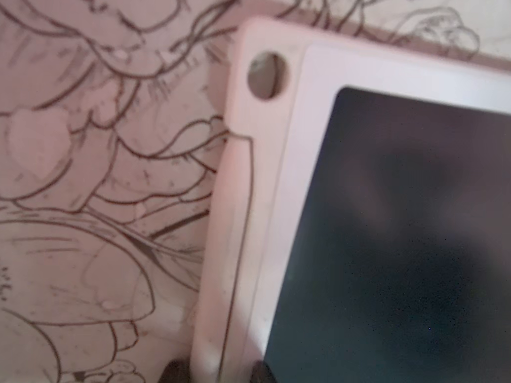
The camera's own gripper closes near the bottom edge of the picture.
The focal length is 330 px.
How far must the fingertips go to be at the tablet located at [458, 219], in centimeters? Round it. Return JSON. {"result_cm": 8}
